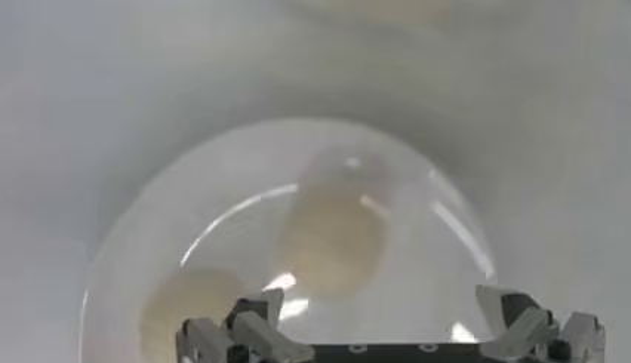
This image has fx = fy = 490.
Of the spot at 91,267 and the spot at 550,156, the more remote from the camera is the spot at 550,156.
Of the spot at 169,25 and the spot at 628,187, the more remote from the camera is the spot at 628,187.
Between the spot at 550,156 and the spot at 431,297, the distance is 0.16 meters.
